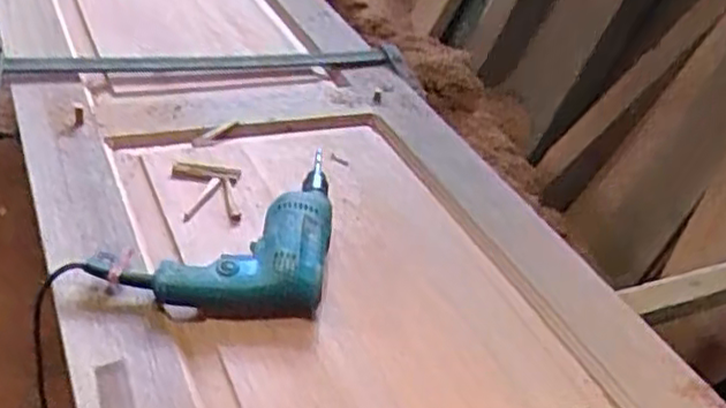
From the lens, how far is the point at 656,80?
1376mm

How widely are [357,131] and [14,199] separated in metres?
1.21

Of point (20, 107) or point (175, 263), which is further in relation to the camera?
point (20, 107)

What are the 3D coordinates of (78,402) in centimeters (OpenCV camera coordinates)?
(-24.9, 17.5, 65.6)

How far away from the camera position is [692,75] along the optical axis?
139.7 cm

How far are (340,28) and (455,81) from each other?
0.806ft

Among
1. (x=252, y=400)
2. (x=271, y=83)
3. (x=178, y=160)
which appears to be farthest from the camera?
(x=271, y=83)

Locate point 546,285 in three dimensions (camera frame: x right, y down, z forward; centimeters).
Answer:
(23.3, 10.3, 94.9)

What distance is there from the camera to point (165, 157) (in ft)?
3.22

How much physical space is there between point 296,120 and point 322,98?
0.287 ft

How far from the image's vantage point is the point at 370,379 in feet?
2.44

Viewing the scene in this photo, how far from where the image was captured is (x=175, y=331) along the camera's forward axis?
759 mm

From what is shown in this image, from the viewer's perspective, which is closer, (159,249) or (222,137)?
(159,249)

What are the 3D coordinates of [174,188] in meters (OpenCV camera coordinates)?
(-0.237, -0.020, 0.941)

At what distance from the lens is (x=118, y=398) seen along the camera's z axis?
2.033 ft

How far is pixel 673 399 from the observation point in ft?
2.49

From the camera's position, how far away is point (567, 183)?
1.49 m

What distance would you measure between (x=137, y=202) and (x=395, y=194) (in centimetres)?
33.9

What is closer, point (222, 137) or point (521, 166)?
point (222, 137)

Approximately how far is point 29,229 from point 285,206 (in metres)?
1.33

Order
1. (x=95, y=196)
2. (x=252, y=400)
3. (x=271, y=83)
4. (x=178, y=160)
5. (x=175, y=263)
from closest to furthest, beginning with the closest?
(x=252, y=400) → (x=175, y=263) → (x=95, y=196) → (x=178, y=160) → (x=271, y=83)

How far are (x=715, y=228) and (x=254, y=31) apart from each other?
2.888ft

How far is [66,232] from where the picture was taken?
2.776ft
